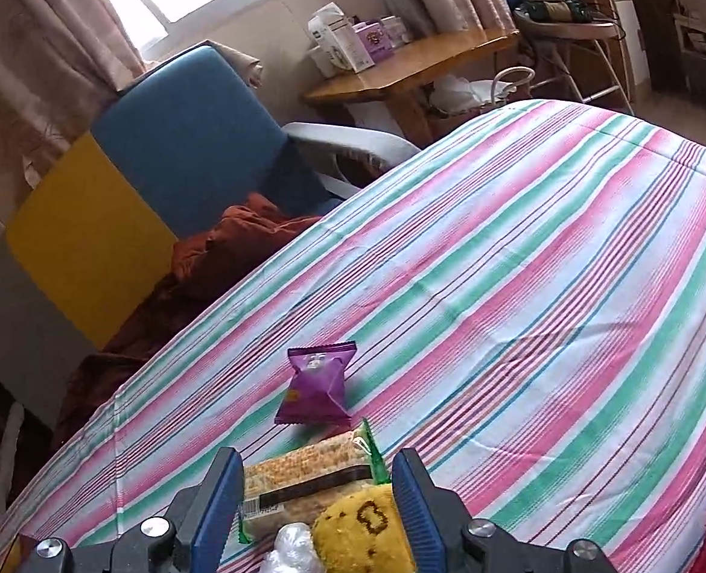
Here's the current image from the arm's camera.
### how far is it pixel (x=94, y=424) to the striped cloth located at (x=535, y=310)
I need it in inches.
20.9 inches

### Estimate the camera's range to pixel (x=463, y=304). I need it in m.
0.275 metres

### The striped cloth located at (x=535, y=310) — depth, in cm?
24.3 centimetres

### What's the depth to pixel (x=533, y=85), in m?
0.872 metres

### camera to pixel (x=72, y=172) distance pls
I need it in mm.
722 millimetres

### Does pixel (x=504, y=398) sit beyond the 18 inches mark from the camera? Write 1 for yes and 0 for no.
0

